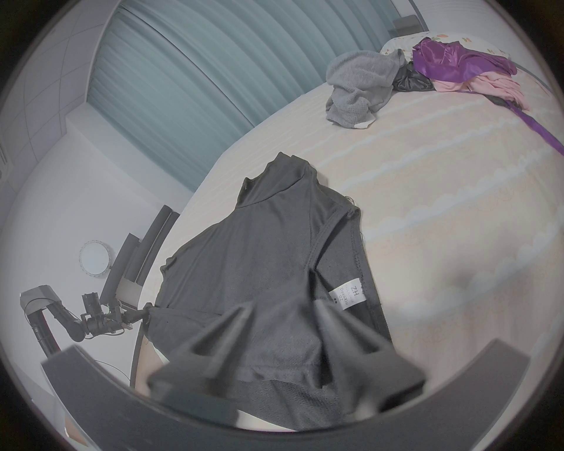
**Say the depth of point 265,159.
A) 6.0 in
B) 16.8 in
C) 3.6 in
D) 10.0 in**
B) 16.8 in

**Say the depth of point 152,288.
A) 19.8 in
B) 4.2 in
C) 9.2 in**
A) 19.8 in

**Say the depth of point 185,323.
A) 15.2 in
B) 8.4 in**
B) 8.4 in

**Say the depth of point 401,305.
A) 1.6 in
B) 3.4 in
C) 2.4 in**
B) 3.4 in

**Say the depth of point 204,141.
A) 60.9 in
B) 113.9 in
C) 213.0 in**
A) 60.9 in

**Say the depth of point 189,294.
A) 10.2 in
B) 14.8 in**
A) 10.2 in

